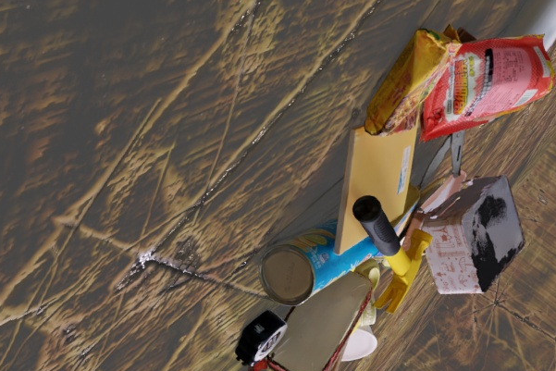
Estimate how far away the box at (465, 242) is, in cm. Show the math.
Edge pixels: (473, 178), (473, 294)
Physical size parallel to the image plane ≈ 17.9 cm
Apparent size = 294 - 178 = 116 px
Focal length ≈ 850 px
Distance = focal length × physical size / apparent size = 850 × 17.9 / 116 = 131.2 cm
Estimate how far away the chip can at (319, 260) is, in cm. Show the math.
Edge pixels: (269, 297), (369, 236)
Physical size parallel to the image plane ≈ 13.9 cm
Apparent size = √((369 - 269)² + (297 - 236)²) = 117 px
Distance = focal length × physical size / apparent size = 850 × 13.9 / 117 = 101.0 cm
